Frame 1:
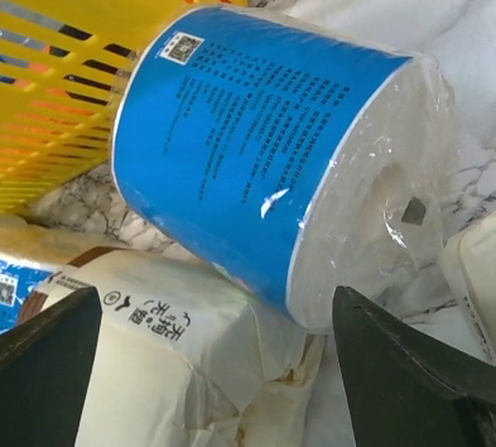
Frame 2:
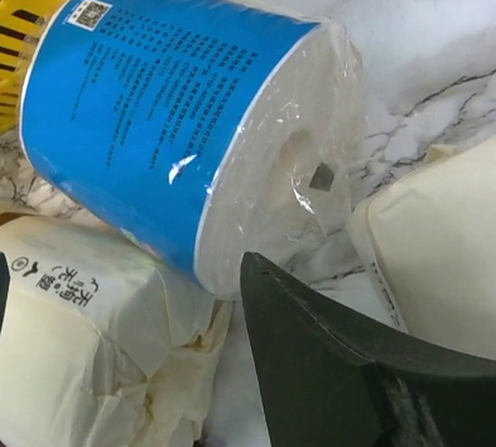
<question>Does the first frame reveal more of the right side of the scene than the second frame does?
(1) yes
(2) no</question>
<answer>(2)</answer>
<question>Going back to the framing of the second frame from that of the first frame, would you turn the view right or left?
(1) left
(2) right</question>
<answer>(2)</answer>
